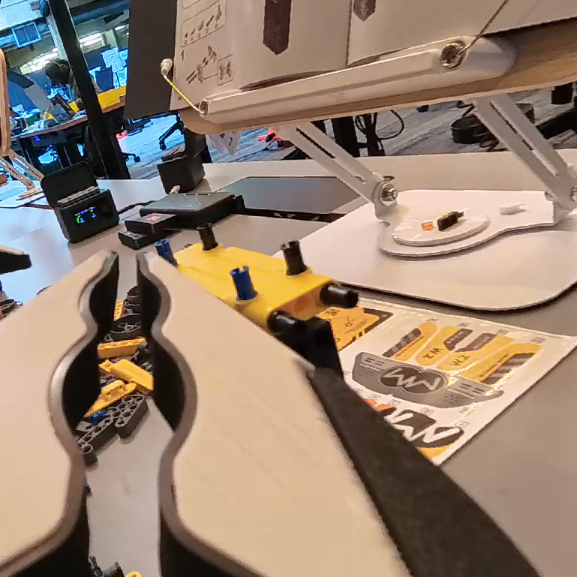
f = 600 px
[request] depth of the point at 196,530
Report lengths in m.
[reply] around 0.070 metres
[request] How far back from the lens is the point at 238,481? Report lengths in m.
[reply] around 0.077 metres
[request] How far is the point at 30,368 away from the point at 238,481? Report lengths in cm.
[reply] around 3.8 centimetres
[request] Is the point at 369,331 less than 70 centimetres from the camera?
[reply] yes
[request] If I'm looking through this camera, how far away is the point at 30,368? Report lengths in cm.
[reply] around 8.9 centimetres
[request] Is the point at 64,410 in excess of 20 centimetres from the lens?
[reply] no
